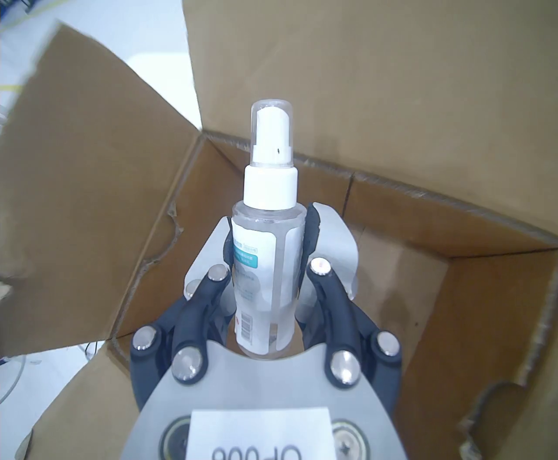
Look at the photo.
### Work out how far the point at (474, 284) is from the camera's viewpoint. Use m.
0.189 meters

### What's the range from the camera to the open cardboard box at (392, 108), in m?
0.117 meters

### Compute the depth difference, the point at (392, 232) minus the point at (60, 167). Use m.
0.131 meters

